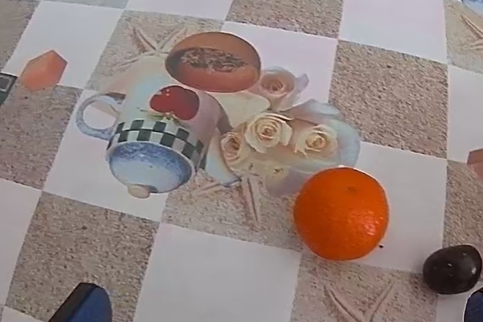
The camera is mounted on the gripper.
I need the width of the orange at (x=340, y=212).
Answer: around 3.9cm
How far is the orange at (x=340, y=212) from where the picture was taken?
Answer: around 16.5cm
